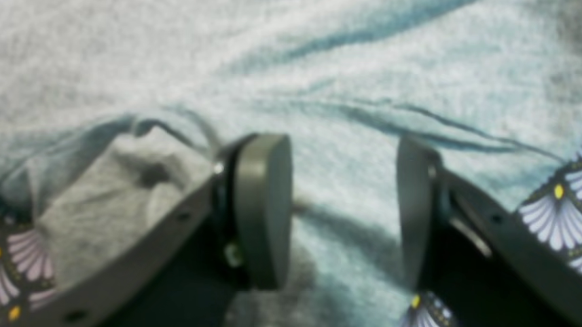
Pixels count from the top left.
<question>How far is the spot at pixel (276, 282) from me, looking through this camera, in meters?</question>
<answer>It's about 0.094 m away.</answer>
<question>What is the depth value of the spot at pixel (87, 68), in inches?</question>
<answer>Maybe 7.9 in.</answer>
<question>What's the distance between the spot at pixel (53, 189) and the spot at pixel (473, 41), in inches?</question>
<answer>I get 8.0 in.</answer>
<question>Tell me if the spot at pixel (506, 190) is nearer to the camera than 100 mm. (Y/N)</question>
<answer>N</answer>
